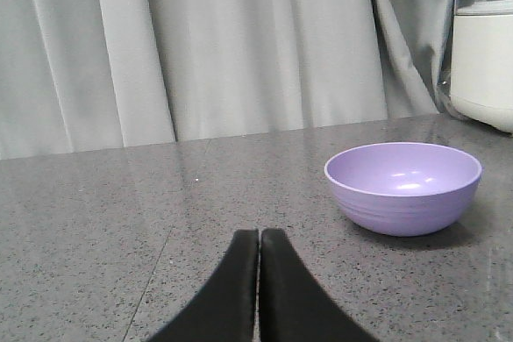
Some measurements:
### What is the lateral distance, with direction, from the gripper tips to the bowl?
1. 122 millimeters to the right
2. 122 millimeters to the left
1. 122 millimeters to the right

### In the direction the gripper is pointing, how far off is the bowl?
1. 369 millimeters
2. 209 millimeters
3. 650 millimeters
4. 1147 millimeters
2. 209 millimeters

